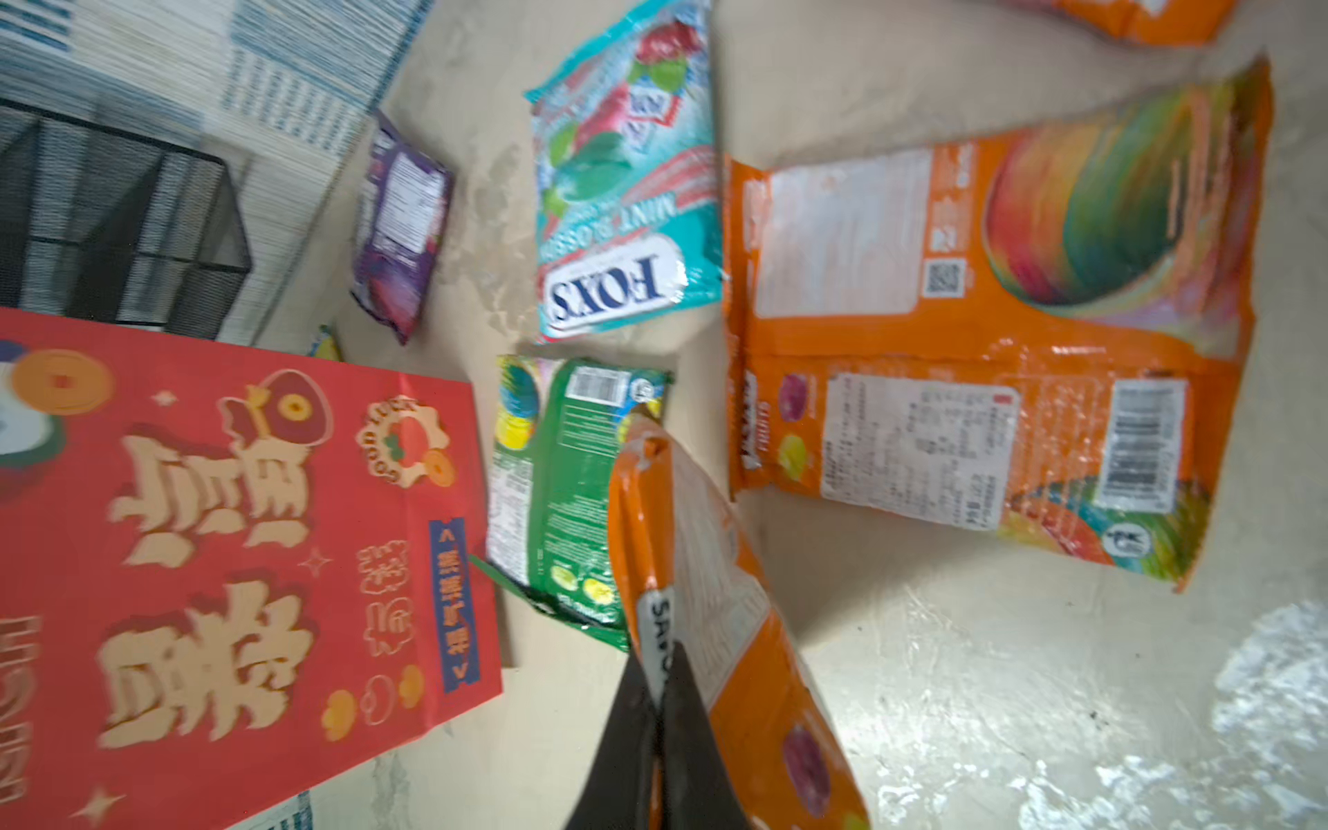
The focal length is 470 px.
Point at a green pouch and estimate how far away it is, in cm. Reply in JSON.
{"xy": [564, 402], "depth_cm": 26.3}
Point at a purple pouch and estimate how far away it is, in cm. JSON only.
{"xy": [408, 182], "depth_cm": 36.7}
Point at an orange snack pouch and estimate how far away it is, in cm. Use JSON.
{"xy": [1145, 30], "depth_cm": 13.6}
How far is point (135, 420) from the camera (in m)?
0.208
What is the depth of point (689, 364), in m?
0.246
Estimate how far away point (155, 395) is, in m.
0.215
